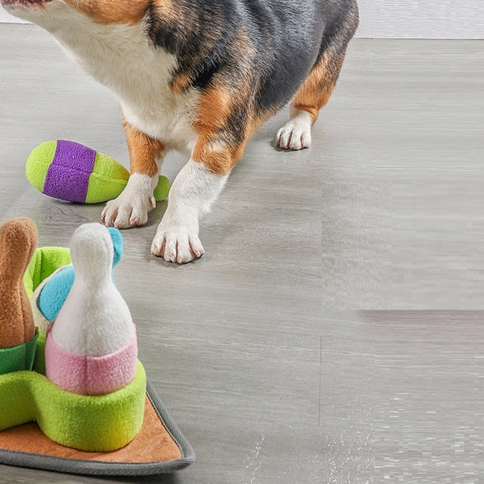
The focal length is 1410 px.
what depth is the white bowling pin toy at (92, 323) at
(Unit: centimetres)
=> approx. 129.6 centimetres
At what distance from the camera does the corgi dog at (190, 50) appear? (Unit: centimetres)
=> approx. 167.7 centimetres
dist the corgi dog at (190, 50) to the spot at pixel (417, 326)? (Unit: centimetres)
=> approx. 42.3 centimetres
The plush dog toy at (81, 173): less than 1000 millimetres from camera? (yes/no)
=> no
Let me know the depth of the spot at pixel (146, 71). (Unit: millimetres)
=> approx. 1678 millimetres
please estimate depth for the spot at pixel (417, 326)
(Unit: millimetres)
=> approx. 1517 millimetres
